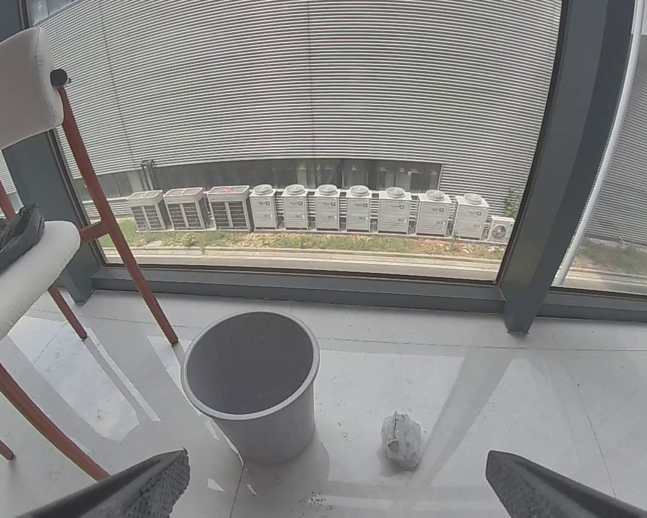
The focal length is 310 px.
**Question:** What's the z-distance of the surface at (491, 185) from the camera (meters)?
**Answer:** 0.653 m.

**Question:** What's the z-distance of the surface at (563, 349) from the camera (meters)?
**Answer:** 0.618 m.

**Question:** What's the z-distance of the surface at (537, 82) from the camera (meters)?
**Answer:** 0.511 m.

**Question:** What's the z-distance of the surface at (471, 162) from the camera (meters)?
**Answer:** 0.638 m.

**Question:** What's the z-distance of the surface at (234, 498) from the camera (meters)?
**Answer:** 0.382 m.

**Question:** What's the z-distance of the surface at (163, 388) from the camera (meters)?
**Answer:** 0.560 m.

